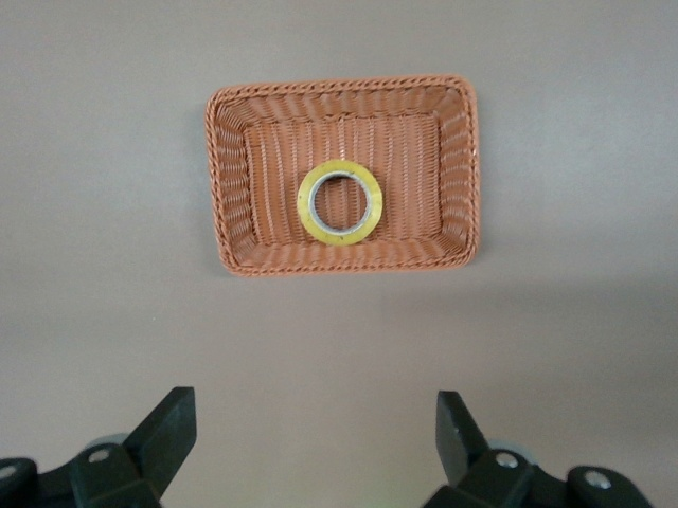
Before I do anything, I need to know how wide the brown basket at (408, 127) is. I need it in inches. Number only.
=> 10
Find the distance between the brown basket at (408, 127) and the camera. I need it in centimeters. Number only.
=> 58
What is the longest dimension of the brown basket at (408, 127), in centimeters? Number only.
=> 34
